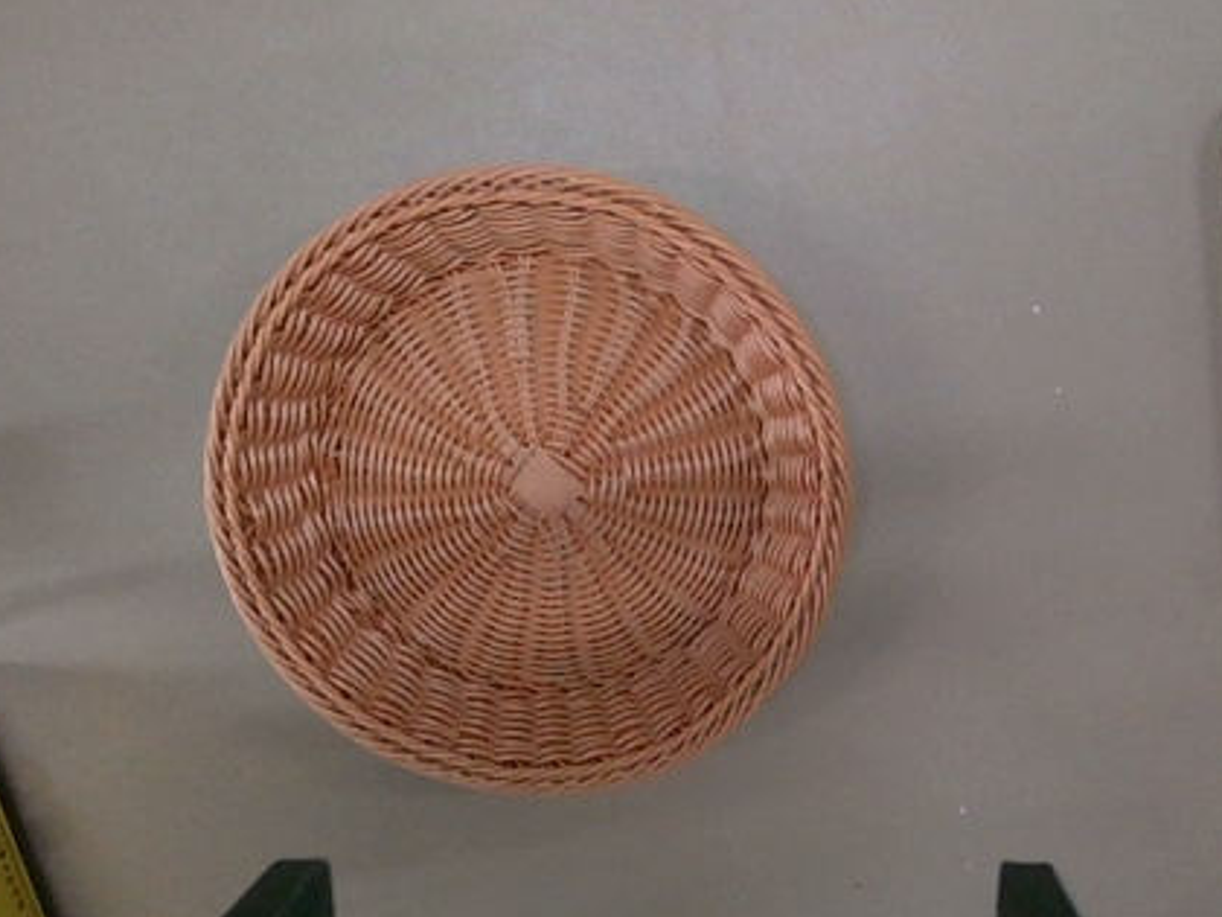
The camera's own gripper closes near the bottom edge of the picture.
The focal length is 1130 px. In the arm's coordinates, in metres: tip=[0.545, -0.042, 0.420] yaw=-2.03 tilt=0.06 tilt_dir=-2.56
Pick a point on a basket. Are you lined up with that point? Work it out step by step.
Basket: at (528, 443)
Spot straight below the gripper: (688, 466)
Error right in the picture ≈ -0.078 m
Error up in the picture ≈ 0.013 m
Picture right, in the arm's axes = (cos(yaw), sin(yaw)) = (cos(-2.03), sin(-2.03)) = (-0.443, -0.896)
Picture up, in the arm's axes = (-sin(yaw), cos(yaw)) = (0.896, -0.443)
Move = error right × picture right + error up × picture up = -0.078 × (-0.443, -0.896) + 0.013 × (0.896, -0.443) = (0.046, 0.064) m
New position = tip + move = (0.545, -0.042) + (0.046, 0.064) = (0.591, 0.022) m
Length of the move = √(0.046² + 0.064²) = 0.079 m
Lined up (within 0.02 m)? 0.079 ≥ 0.02, so no
